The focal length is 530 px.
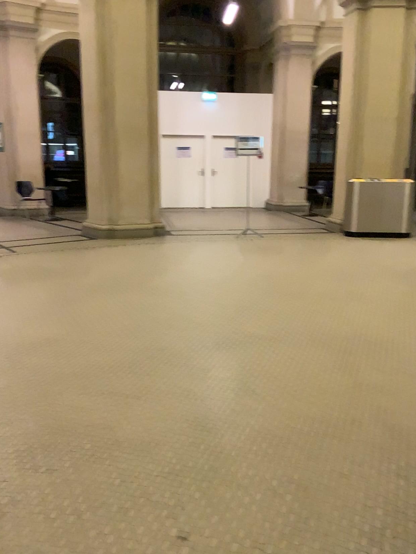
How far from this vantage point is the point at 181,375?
3403 millimetres

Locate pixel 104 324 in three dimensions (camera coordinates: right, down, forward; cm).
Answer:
(-85, 39, 435)

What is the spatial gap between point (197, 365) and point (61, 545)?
1759 millimetres

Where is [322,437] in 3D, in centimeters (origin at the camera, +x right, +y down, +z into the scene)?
(57, 80, 265)

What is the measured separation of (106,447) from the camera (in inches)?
100.0

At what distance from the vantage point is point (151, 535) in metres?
1.96

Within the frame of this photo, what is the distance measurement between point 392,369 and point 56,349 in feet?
7.60

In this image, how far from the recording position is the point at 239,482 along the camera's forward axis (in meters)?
2.27

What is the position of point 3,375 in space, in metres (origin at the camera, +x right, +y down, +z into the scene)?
(-1.28, 0.62, 3.37)

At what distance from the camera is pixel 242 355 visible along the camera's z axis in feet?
12.3

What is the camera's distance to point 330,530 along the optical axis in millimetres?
1988

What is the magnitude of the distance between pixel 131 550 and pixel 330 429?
1.24 meters

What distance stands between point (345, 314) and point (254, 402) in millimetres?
1954

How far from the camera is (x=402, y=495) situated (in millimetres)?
2198

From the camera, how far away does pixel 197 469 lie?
2.37 meters

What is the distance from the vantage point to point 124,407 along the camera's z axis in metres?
2.95
